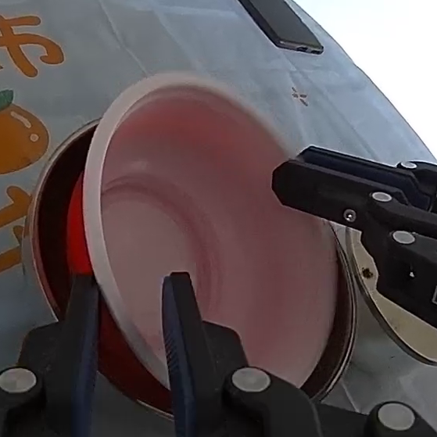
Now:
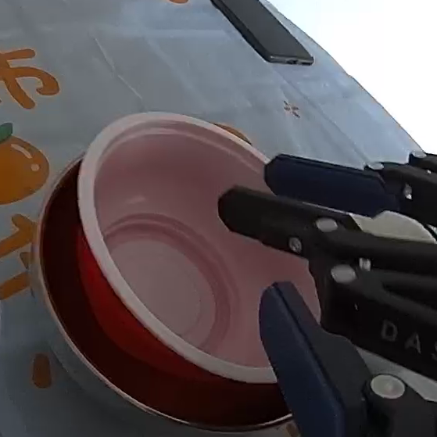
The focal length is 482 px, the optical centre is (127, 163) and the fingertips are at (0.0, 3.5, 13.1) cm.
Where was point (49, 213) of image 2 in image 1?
[46, 185]
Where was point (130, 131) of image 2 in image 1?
[153, 94]
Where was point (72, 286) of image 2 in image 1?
[69, 269]
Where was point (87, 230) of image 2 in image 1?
[88, 202]
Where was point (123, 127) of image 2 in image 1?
[146, 89]
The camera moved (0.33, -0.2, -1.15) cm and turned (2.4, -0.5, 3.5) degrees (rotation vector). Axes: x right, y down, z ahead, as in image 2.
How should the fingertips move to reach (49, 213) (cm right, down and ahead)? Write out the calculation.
Same point in image 1: (46, 185)
Lens distortion: small
With the camera's turn undone = (46, 185) rotated by (-2.4, 0.5, -3.5) degrees = (52, 210)
Shift in x = 52 - 49 = 3 px, too small to triangulate
Estimated depth ≈ 16.4 cm
Right of the camera = (x - centre x) × depth / focal length = (49 - 127) × 16.4 / 482 = -2.7 cm
Down from the camera = (y - centre y) × depth / focal length = (213 - 163) × 16.4 / 482 = 1.7 cm
Offset = (right, down, depth) - fingertips = (-2.7, 1.7, 16.4) - (0.0, 3.5, 13.1) = (-2.7, -1.8, 3.3) cm
Between the fingers? no
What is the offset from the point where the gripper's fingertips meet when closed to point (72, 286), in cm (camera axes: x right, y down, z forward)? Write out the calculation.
Same point in image 1: (69, 269)
Lens distortion: small
With the camera's turn undone = (69, 269) rotated by (-2.4, 0.5, -3.5) degrees = (80, 294)
Shift in x = 80 - 72 = 8 px, too small to triangulate
Estimated depth ≈ 14.6 cm
Right of the camera = (x - centre x) × depth / focal length = (72 - 127) × 14.6 / 482 = -1.7 cm
Down from the camera = (y - centre y) × depth / focal length = (286 - 163) × 14.6 / 482 = 3.7 cm
Offset = (right, down, depth) - fingertips = (-1.7, 3.7, 14.6) - (0.0, 3.5, 13.1) = (-1.7, 0.2, 1.5) cm
Between the fingers? maybe
